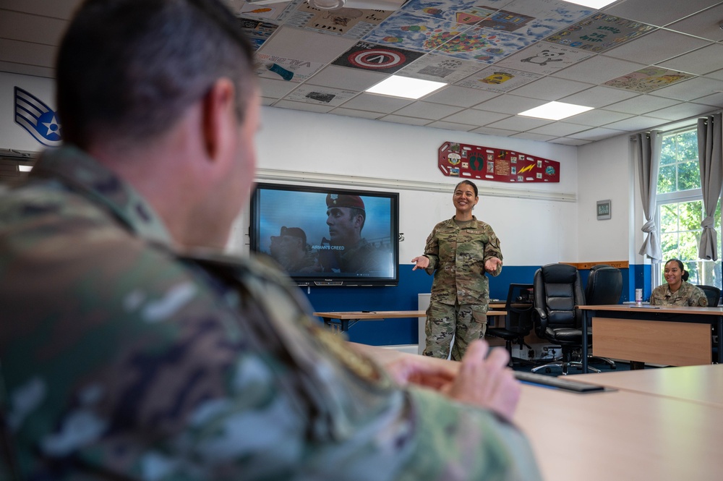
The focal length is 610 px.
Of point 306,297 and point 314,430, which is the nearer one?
point 314,430

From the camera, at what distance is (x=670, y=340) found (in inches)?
187

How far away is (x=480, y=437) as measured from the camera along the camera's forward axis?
0.47 m

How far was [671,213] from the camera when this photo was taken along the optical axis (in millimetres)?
7770

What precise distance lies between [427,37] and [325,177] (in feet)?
8.24

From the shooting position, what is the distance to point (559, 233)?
871cm

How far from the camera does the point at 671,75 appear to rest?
19.3ft

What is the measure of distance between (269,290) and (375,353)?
1.38 metres

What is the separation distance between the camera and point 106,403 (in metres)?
0.36

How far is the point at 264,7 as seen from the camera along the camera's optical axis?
4.45m

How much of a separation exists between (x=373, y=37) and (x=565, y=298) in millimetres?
3369

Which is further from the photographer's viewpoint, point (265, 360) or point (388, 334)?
point (388, 334)

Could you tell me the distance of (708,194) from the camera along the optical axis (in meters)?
7.01

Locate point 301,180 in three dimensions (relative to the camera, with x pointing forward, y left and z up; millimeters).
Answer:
(7062, 688, 692)

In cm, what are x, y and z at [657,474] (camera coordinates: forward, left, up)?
(80, -39, -31)

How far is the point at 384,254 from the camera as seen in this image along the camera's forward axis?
738 cm

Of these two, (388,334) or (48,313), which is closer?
(48,313)

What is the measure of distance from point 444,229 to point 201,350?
487 centimetres

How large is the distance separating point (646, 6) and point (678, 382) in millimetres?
3756

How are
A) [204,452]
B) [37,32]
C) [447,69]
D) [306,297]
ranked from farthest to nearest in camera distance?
[306,297], [447,69], [37,32], [204,452]

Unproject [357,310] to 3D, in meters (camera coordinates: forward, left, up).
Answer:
(7.22, 0.05, -0.83)

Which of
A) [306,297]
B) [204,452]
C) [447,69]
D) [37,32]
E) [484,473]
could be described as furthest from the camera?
[306,297]

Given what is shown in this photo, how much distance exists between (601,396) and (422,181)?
21.5 ft
